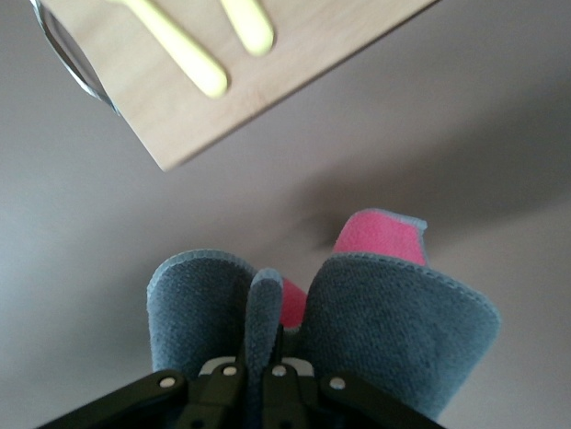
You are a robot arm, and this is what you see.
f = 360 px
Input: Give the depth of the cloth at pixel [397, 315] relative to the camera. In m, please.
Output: 0.141 m
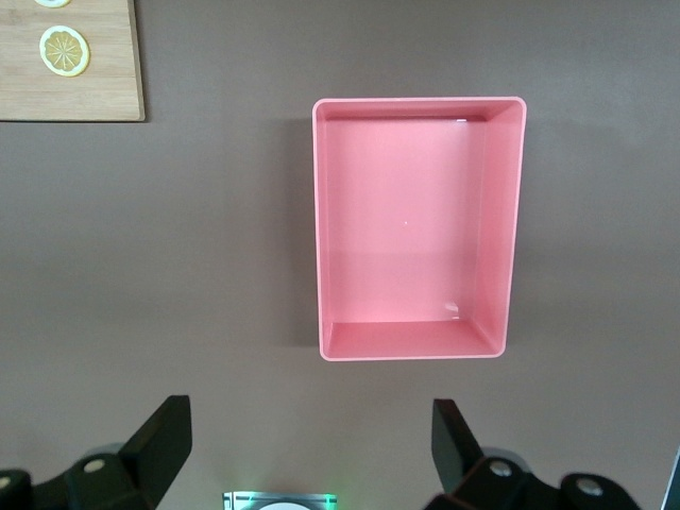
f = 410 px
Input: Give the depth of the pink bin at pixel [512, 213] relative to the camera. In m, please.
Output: 0.490 m
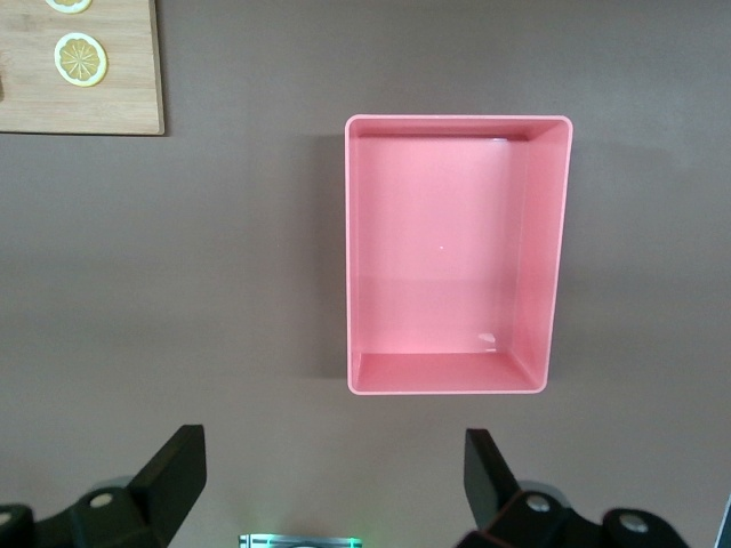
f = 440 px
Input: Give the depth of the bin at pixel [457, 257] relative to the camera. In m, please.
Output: 0.595 m
